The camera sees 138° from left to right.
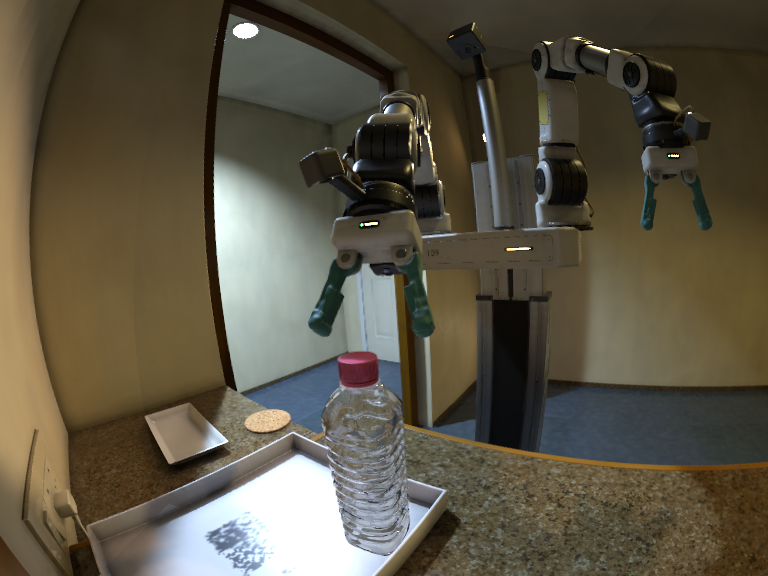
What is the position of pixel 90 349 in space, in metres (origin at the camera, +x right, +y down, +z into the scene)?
(-0.667, 0.140, 0.498)

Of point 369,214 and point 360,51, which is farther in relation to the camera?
point 360,51

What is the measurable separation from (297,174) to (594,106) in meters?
2.569

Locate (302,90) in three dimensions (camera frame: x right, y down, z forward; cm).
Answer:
(-68.6, -166.1, 227.2)

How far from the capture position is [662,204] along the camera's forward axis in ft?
4.897

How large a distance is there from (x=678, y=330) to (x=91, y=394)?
9.419 feet

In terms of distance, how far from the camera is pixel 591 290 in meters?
1.891

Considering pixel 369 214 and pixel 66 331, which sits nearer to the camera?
pixel 369 214

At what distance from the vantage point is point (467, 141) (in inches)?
87.70

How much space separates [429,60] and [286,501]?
7.770ft

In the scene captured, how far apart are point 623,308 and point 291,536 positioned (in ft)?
7.548

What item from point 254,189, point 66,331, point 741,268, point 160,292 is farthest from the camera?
point 254,189

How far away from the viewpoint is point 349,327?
10.863 feet

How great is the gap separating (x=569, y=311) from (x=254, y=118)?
297.4 centimetres

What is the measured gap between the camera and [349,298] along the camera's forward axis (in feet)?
10.679

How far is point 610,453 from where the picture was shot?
118.4cm

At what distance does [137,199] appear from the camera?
59.0 centimetres

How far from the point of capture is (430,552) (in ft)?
0.777

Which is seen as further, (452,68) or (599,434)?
(452,68)

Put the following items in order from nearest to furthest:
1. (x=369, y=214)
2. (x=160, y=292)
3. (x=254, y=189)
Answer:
(x=369, y=214), (x=160, y=292), (x=254, y=189)

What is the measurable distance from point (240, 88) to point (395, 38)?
1.357 meters

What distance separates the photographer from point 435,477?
0.361 meters

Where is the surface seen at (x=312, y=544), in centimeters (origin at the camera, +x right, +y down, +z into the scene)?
(-7.4, 26.4, 24.9)
